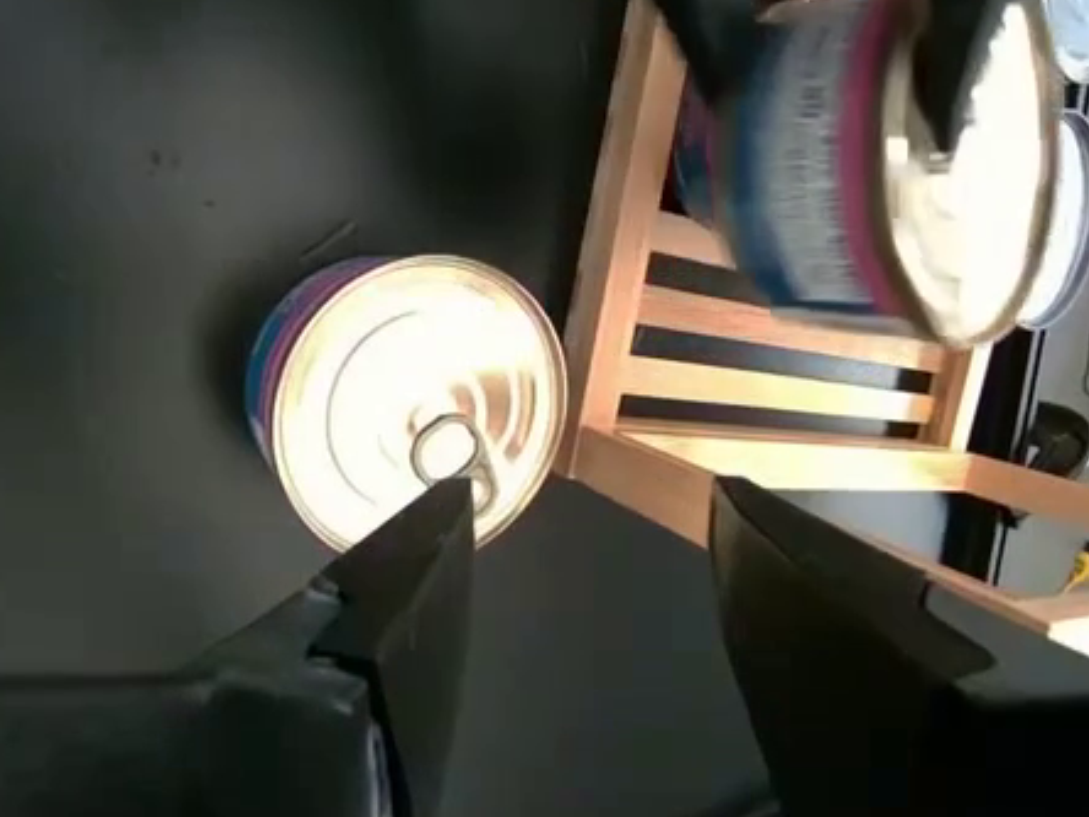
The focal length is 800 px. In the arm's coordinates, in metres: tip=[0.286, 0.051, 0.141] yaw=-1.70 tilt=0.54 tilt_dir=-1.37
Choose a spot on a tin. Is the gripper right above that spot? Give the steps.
Tin: at (403, 386)
Going straight down, the gripper lands at: (338, 382)
Gap right in the image ≈ 0.018 m
Gap up in the image ≈ -0.003 m
Image right, in the arm's axes = (cos(yaw), sin(yaw)) = (cos(-1.70), sin(-1.70)) = (-0.129, -0.992)
Image up, in the arm's axes = (-sin(yaw), cos(yaw)) = (0.992, -0.129)
Move = gap right × image right + gap up × image up = 0.018 × (-0.129, -0.992) + (-0.003) × (0.992, -0.129) = (-0.005, -0.017) m
Target = tip + move = (0.286, 0.051) + (-0.005, -0.017) = (0.281, 0.034) m
Distance to move = √((-0.005)² + (-0.017)²) = 0.018 m
Lined up (within 0.02 m)? 0.018 < 0.02, so yes
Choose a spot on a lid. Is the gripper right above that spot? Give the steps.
Lid: at (1080, 168)
Going straight down, the gripper lands at: (338, 382)
Gap right in the image ≈ 0.305 m
Gap up in the image ≈ 0.065 m
Image right, in the arm's axes = (cos(yaw), sin(yaw)) = (cos(-1.70), sin(-1.70)) = (-0.129, -0.992)
Image up, in the arm's axes = (-sin(yaw), cos(yaw)) = (0.992, -0.129)
Move = gap right × image right + gap up × image up = 0.305 × (-0.129, -0.992) + 0.065 × (0.992, -0.129) = (0.025, -0.311) m
Target = tip + move = (0.286, 0.051) + (0.025, -0.311) = (0.311, -0.260) m
Distance to move = √(0.025² + (-0.311)²) = 0.312 m
Lined up (within 0.02 m)? 0.312 ≥ 0.02, so no
